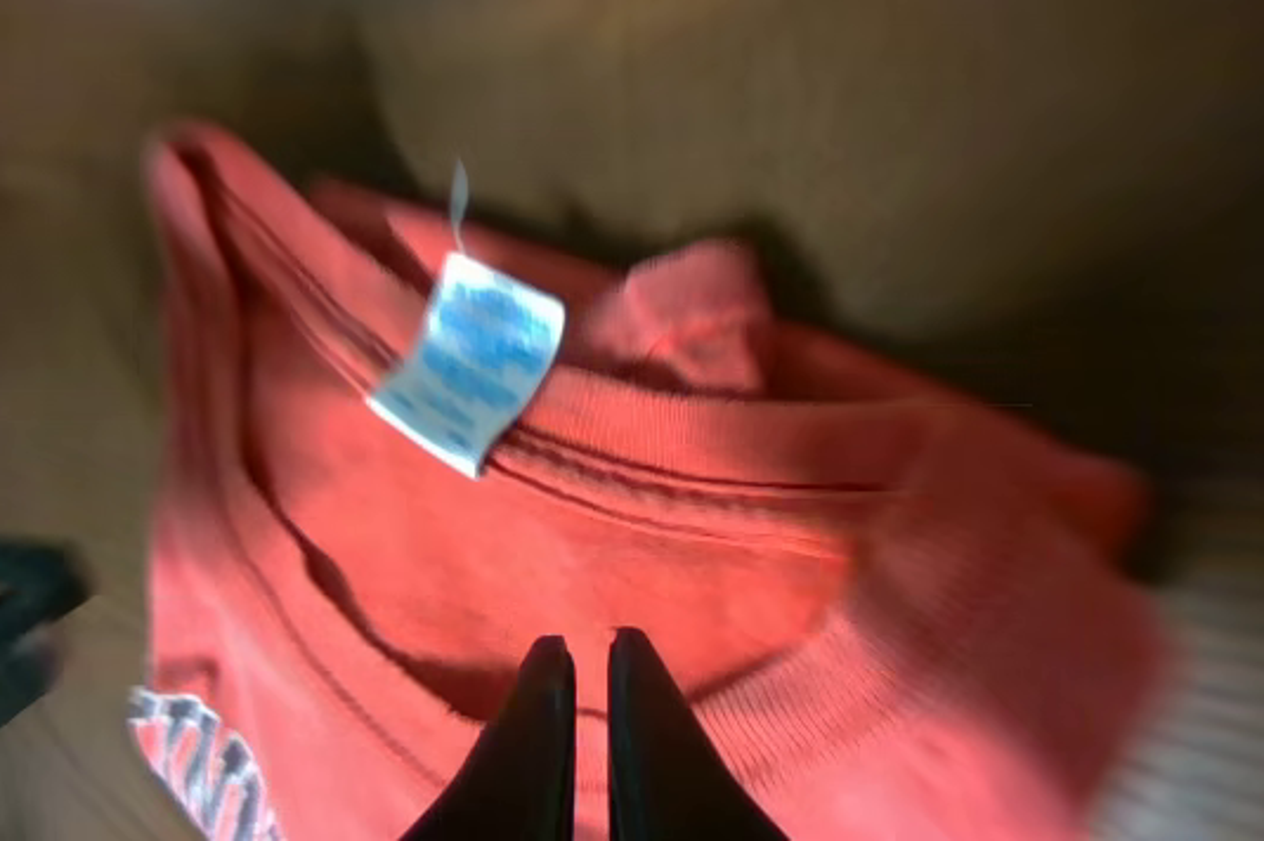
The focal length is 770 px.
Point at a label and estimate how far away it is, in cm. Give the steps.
Pixel: (466, 357)
Endpoints: (424, 446), (516, 281)
Size in the image = sqrt((516 - 424)^2 + (446 - 281)^2) = 189 px
Physical size ≈ 3.6 cm
Depth = focal length * physical size / size in the image = 770 * 3.6 / 189 = 14.7 cm
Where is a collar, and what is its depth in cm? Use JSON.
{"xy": [683, 428], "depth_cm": 12.9}
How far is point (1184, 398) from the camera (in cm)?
10.9
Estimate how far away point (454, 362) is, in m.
0.151
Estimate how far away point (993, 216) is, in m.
0.121
